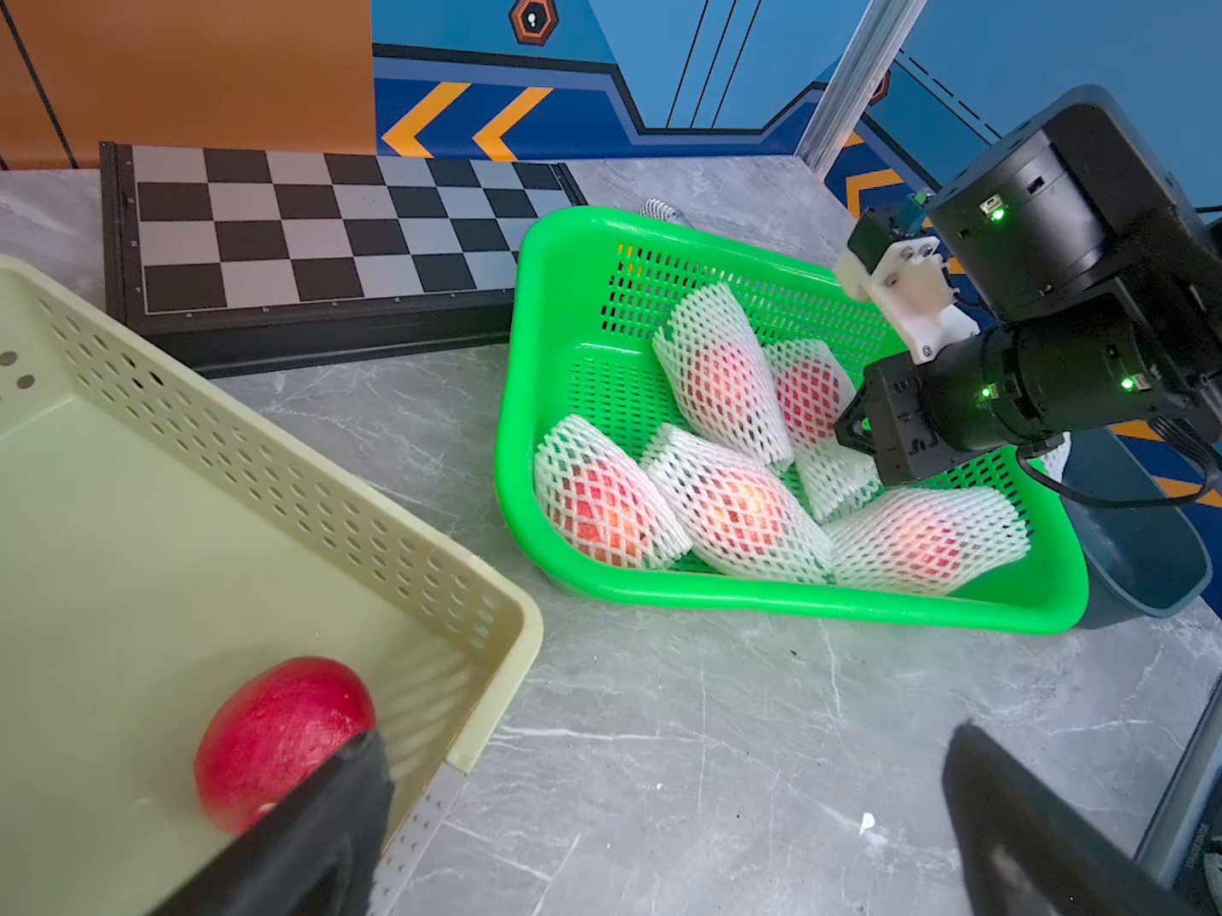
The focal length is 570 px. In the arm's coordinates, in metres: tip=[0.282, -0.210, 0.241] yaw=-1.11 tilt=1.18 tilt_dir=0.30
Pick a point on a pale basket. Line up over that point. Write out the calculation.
Pale basket: at (366, 535)
Going straight down, the gripper lands at: (497, 870)
Error right in the image ≈ -0.088 m
Error up in the image ≈ 0.115 m
Image right, in the arm's axes = (cos(yaw), sin(yaw)) = (cos(-1.11), sin(-1.11)) = (0.445, -0.896)
Image up, in the arm's axes = (-sin(yaw), cos(yaw)) = (0.896, 0.445)
Move = error right · image right + error up · image up = -0.088 · (0.445, -0.896) + 0.115 · (0.896, 0.445) = (0.064, 0.130) m
New position = tip + move = (0.282, -0.210) + (0.064, 0.130) = (0.346, -0.080) m
Length of the move = √(0.064² + 0.130²) = 0.145 m
Lined up to begin with (within 0.02 m)? 0.145 ≥ 0.02, so no
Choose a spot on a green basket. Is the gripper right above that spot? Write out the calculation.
Green basket: at (758, 596)
Going straight down, the gripper lands at: (497, 870)
Error right in the image ≈ 0.089 m
Error up in the image ≈ 0.094 m
Image right, in the arm's axes = (cos(yaw), sin(yaw)) = (cos(-1.11), sin(-1.11)) = (0.445, -0.896)
Image up, in the arm's axes = (-sin(yaw), cos(yaw)) = (0.896, 0.445)
Move = error right · image right + error up · image up = 0.089 · (0.445, -0.896) + 0.094 · (0.896, 0.445) = (0.124, -0.038) m
New position = tip + move = (0.282, -0.210) + (0.124, -0.038) = (0.406, -0.248) m
Length of the move = √(0.124² + (-0.038)²) = 0.130 m
Lined up (within 0.02 m)? 0.130 ≥ 0.02, so no
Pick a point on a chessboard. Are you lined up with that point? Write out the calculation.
Chessboard: at (312, 226)
Going straight down, the gripper lands at: (497, 870)
Error right in the image ≈ -0.184 m
Error up in the image ≈ 0.320 m
Image right, in the arm's axes = (cos(yaw), sin(yaw)) = (cos(-1.11), sin(-1.11)) = (0.445, -0.896)
Image up, in the arm's axes = (-sin(yaw), cos(yaw)) = (0.896, 0.445)
Move = error right · image right + error up · image up = -0.184 · (0.445, -0.896) + 0.320 · (0.896, 0.445) = (0.205, 0.307) m
New position = tip + move = (0.282, -0.210) + (0.205, 0.307) = (0.487, 0.097) m
Length of the move = √(0.205² + 0.307²) = 0.369 m
Lined up (within 0.02 m)? 0.369 ≥ 0.02, so no
